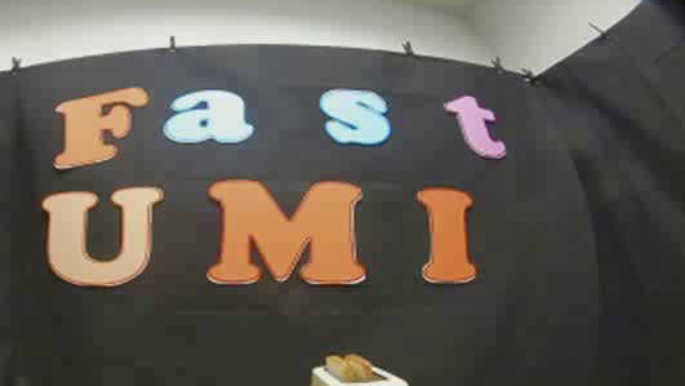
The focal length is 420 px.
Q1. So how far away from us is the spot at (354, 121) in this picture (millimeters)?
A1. around 1078 mm

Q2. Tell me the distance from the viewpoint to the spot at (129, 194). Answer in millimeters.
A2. around 921 mm

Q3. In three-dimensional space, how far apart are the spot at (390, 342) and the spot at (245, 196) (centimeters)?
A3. around 50.3 cm

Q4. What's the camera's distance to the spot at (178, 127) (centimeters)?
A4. around 100.2 cm

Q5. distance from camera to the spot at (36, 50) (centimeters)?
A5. around 122.5 cm

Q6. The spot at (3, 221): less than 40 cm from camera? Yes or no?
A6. no

